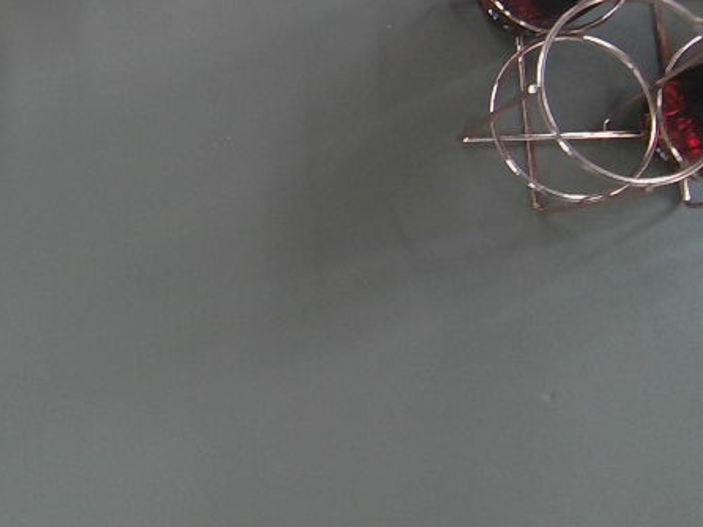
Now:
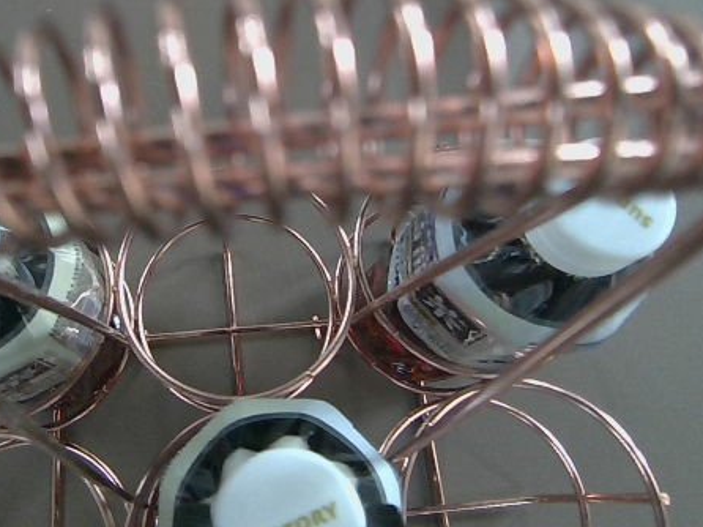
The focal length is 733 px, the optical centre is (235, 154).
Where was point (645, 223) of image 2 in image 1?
out of view
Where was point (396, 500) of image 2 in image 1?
out of view
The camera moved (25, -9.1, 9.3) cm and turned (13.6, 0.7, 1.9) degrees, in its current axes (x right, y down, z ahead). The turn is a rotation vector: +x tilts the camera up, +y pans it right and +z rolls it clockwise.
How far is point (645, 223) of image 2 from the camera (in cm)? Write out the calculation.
Match in image 1: out of view, so can't triangulate
Estimated depth ≈ 16.6 cm
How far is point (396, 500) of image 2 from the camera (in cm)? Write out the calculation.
Match in image 1: out of view, so can't triangulate
Estimated depth ≈ 16.9 cm
